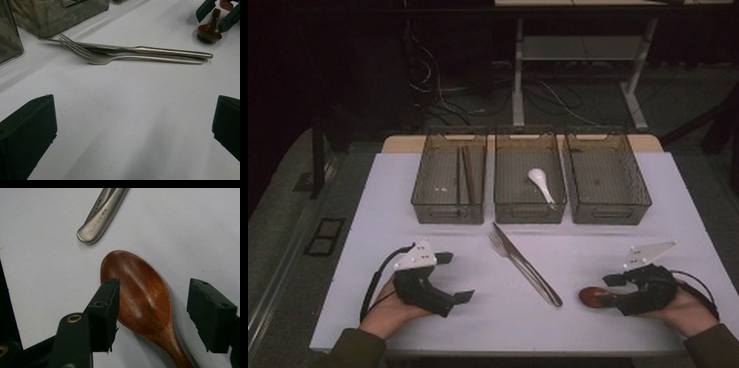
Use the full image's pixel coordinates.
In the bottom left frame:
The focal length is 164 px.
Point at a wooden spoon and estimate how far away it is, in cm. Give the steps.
Location: (140, 297)
Endpoints: (122, 323), (170, 301)
Span in the image = sqrt((170 - 122)**2 + (323 - 301)**2) = 53 px
Actual span ~ 3.5 cm
Depth = focal length * actual span / span in the image = 164 * 3.5 / 53 = 10.8 cm
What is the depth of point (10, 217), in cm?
18.3
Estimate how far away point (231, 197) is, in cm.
14.7
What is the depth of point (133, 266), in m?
0.115
